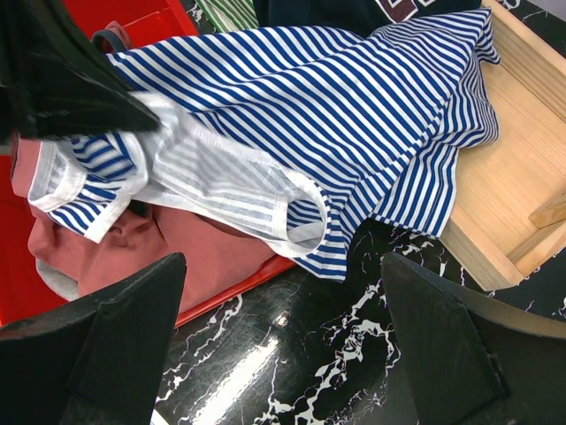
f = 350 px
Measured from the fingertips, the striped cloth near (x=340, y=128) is 21.0 centimeters away.
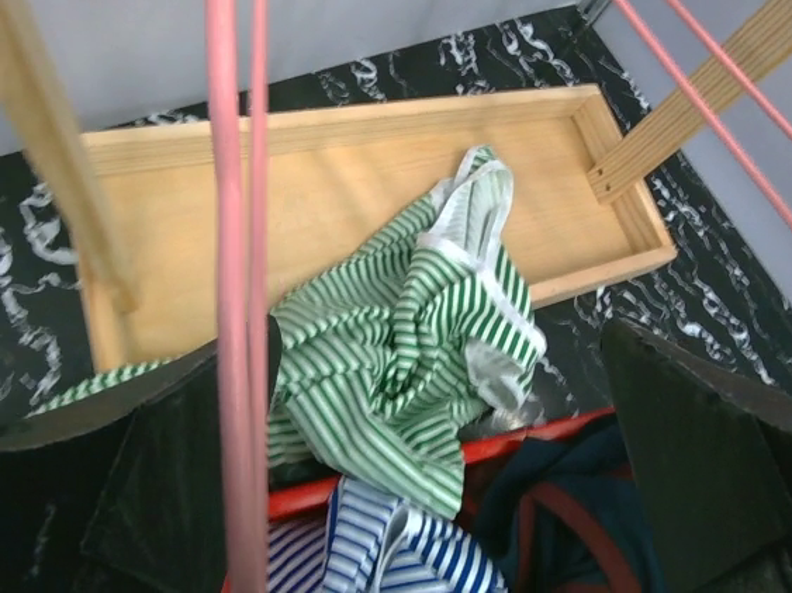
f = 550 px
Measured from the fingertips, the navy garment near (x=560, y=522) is 30.8 centimeters away.
